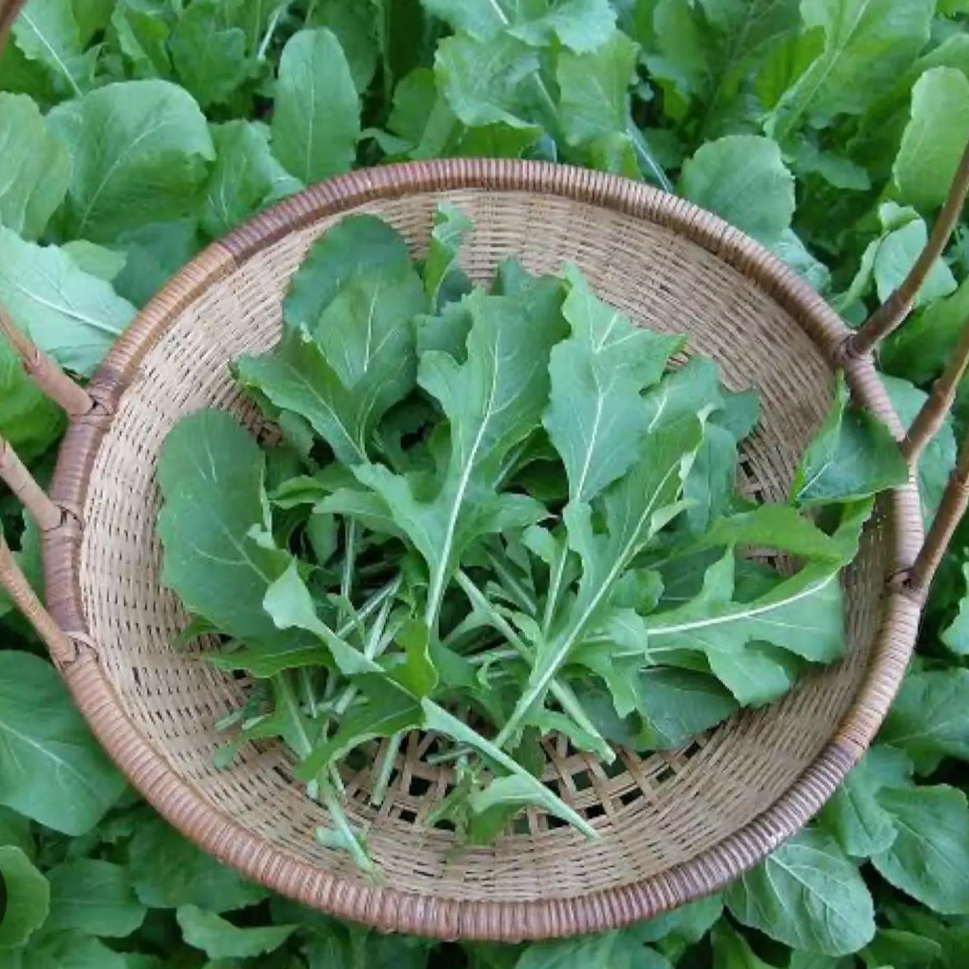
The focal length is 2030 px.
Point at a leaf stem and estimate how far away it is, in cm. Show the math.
Position in the image: (528, 658)
Edge pixels: (458, 569), (614, 759)
Span in pixels = √((614 - 458)² + (759 - 569)²) = 246 px
Real span ≈ 9.3 cm
Depth = focal length · real span / span in pixels = 2030 · 9.3 / 246 = 76.7 cm
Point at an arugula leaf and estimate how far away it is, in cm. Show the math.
Position in the image: (477, 434)
Edge pixels: (424, 620), (520, 300)
Span in pixels = √((520 - 424)² + (620 - 300)²) = 334 px
Real span ≈ 12.9 cm
Depth = focal length · real span / span in pixels = 2030 · 12.9 / 334 = 78.4 cm
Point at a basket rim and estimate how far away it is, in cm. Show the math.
Position in the image: (429, 905)
Edge pixels: (63, 464), (891, 695)
Span in pixels = √((891 - 63)² + (695 - 464)²) = 860 px
Real span ≈ 31.5 cm
Depth = focal length · real span / span in pixels = 2030 · 31.5 / 860 = 74.4 cm
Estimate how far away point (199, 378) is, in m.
0.824
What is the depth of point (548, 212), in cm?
85.5
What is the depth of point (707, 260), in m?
0.847
